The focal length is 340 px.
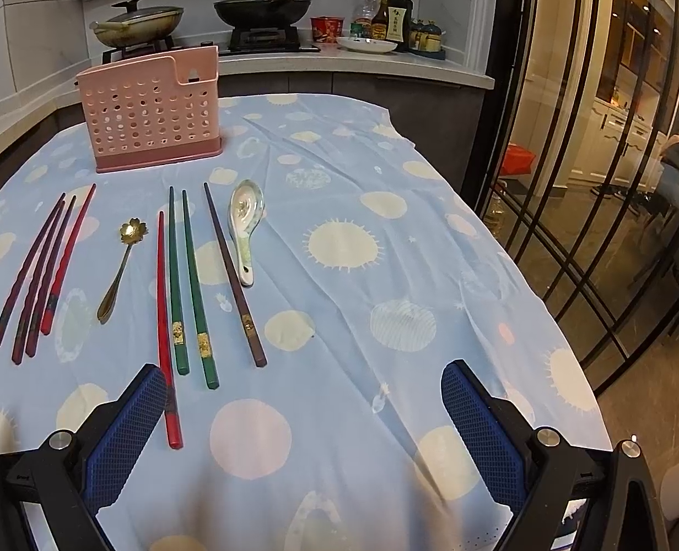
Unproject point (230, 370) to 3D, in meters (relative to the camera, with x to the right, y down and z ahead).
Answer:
(-0.067, 0.059, 0.199)

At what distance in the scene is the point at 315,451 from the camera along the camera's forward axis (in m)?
0.17

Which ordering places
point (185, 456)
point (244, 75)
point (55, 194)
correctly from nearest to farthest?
point (185, 456) → point (55, 194) → point (244, 75)

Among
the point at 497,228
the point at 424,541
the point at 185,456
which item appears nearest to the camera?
the point at 424,541

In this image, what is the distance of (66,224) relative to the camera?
282 millimetres

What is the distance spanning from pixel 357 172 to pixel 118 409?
14.72 inches

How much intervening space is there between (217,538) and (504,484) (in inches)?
5.48

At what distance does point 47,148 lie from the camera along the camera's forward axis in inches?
17.39

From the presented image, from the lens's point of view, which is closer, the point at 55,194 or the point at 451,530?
the point at 451,530

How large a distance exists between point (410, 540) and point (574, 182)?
3.03 meters

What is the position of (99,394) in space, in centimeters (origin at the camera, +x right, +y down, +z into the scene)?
(-15.0, 7.7, 16.8)

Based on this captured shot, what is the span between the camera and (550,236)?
905 millimetres

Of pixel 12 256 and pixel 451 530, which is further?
pixel 12 256

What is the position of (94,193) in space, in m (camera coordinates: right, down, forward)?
(-0.295, -0.101, 0.329)

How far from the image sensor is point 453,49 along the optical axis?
100.8cm

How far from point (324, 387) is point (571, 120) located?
0.92 m

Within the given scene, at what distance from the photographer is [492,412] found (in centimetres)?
8.3

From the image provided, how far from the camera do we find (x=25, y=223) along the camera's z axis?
0.910ft

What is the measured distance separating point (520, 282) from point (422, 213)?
0.12 meters

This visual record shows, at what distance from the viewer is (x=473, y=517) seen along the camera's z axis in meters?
0.14

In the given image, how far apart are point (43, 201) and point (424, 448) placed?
1.612 ft

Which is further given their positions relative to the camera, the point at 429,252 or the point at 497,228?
the point at 497,228

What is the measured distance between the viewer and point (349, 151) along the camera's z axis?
1.460 feet
